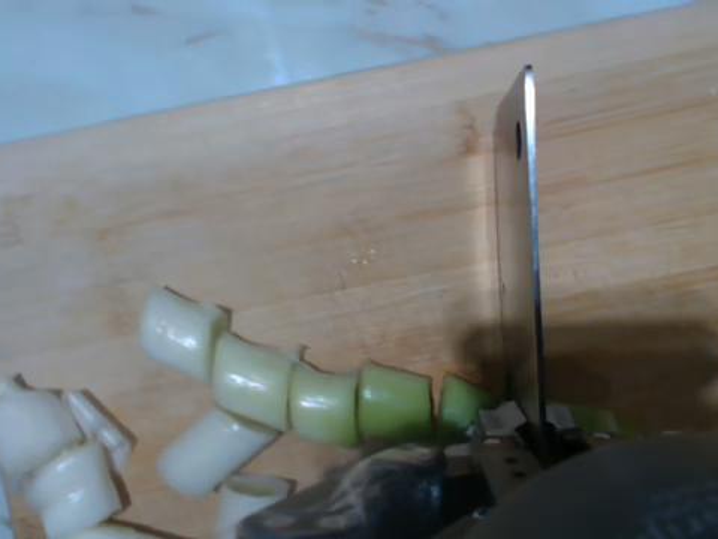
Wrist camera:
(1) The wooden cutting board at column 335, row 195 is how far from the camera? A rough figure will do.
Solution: 254 millimeters
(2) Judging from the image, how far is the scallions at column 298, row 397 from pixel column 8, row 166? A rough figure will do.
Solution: 136 millimeters
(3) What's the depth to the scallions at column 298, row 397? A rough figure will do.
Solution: 245 millimeters
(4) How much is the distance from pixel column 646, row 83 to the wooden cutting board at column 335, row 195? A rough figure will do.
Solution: 123 millimeters
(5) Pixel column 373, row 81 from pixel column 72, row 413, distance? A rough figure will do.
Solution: 163 millimeters
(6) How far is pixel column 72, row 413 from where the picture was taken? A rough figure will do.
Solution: 254 millimeters
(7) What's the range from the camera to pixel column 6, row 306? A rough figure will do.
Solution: 261 millimeters
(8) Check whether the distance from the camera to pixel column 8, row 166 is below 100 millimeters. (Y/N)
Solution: N
